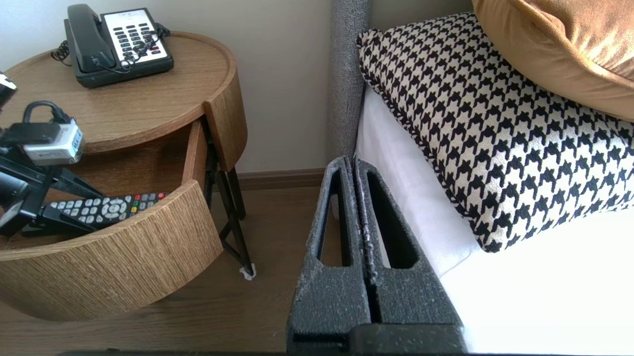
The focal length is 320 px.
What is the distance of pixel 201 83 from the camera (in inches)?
21.92

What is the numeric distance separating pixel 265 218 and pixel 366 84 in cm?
64.5

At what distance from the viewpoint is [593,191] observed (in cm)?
30.0

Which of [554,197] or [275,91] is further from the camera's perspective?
[275,91]

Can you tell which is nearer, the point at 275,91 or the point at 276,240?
the point at 275,91

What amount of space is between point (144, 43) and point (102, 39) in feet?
0.213

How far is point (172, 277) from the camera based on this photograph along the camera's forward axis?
0.397m

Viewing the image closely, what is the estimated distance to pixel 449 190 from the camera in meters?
0.324

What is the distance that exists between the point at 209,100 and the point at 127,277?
0.285 meters

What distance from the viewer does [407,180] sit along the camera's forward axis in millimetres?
412

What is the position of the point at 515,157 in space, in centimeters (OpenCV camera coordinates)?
(18.5, -1.9, 29.9)

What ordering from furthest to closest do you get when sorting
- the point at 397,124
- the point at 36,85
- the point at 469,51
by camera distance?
the point at 36,85 > the point at 397,124 > the point at 469,51

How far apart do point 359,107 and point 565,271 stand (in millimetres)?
423

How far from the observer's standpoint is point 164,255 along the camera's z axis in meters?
0.373

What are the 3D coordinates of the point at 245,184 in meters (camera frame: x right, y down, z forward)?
(-0.273, 0.025, 1.171)

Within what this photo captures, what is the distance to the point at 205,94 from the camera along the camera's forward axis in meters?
0.530

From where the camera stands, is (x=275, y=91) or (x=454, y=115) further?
(x=275, y=91)

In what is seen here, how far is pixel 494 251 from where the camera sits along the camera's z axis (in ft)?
0.970

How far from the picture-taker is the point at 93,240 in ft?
1.018

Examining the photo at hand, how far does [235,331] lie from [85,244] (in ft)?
2.167

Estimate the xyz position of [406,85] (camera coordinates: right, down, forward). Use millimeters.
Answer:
(113, -120, 412)

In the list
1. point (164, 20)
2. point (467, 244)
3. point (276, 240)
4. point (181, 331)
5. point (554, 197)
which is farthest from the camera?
point (276, 240)

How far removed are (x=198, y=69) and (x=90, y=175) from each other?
0.260 metres
